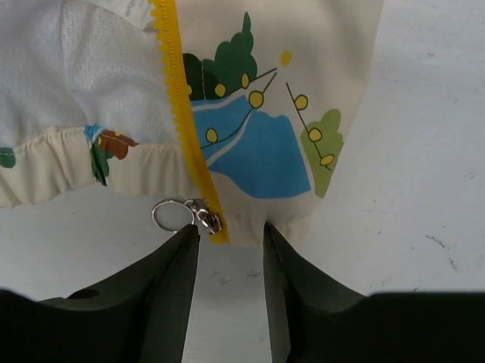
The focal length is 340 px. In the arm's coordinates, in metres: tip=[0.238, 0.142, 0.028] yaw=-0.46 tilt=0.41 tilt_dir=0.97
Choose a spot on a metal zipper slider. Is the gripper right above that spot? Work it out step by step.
Metal zipper slider: pixel (202, 216)
Spot straight below the gripper: (229, 228)
Error right in the picture ≈ -0.013 m
Error up in the picture ≈ 0.000 m
Picture right, in the arm's axes = (cos(yaw), sin(yaw)) = (cos(-0.46), sin(-0.46)) = (0.896, -0.444)
Picture up, in the arm's axes = (-sin(yaw), cos(yaw)) = (0.444, 0.896)
Move = error right × picture right + error up × picture up = -0.013 × (0.896, -0.444) + 0.000 × (0.444, 0.896) = (-0.012, 0.006) m
New position = tip + move = (0.238, 0.142) + (-0.012, 0.006) = (0.226, 0.148) m
Distance to move = √((-0.012)² + 0.006²) = 0.013 m
Lined up (within 0.02 m)? 0.013 < 0.02, so yes
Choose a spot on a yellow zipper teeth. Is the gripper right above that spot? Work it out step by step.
Yellow zipper teeth: pixel (166, 18)
Spot straight below the gripper: (229, 228)
Error right in the picture ≈ -0.018 m
Error up in the picture ≈ 0.085 m
Picture right, in the arm's axes = (cos(yaw), sin(yaw)) = (cos(-0.46), sin(-0.46)) = (0.896, -0.444)
Picture up, in the arm's axes = (-sin(yaw), cos(yaw)) = (0.444, 0.896)
Move = error right × picture right + error up × picture up = -0.018 × (0.896, -0.444) + 0.085 × (0.444, 0.896) = (0.022, 0.084) m
New position = tip + move = (0.238, 0.142) + (0.022, 0.084) = (0.260, 0.226) m
Distance to move = √(0.022² + 0.084²) = 0.087 m
Lined up (within 0.02 m)? 0.087 ≥ 0.02, so no
